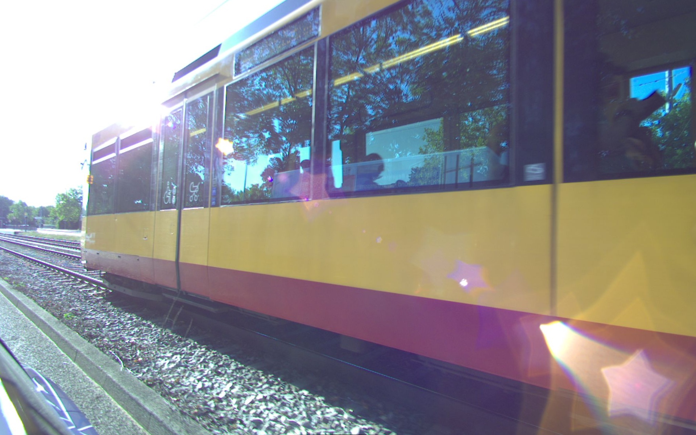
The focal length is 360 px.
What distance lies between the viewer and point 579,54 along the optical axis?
1793mm

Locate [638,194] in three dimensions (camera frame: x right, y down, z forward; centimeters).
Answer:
(131, -10, 161)

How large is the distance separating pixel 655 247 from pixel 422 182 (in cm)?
118

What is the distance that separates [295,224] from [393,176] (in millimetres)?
1043

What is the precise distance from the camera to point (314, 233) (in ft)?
9.72

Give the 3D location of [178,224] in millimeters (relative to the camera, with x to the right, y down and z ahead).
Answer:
(-2052, 104, 4516)

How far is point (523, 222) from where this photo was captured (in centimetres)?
191

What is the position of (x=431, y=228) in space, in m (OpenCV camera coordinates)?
(0.56, 0.08, 2.27)

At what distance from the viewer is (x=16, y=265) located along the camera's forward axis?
1328cm

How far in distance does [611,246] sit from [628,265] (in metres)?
0.10

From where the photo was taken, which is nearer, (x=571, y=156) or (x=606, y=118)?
(x=606, y=118)

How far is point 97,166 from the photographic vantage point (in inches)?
297

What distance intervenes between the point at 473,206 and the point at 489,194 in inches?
4.7

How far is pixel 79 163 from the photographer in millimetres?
8127

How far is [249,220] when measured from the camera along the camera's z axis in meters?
3.57

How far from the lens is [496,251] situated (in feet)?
6.58

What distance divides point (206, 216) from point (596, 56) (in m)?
3.75

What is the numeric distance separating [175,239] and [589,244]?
14.4 ft

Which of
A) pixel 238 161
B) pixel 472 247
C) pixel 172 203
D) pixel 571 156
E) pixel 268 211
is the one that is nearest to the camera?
pixel 571 156

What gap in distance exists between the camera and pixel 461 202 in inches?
84.8

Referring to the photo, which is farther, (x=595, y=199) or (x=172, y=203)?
(x=172, y=203)

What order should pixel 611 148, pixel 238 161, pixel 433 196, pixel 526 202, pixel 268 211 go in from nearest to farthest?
pixel 611 148, pixel 526 202, pixel 433 196, pixel 268 211, pixel 238 161

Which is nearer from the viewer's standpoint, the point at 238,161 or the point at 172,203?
the point at 238,161
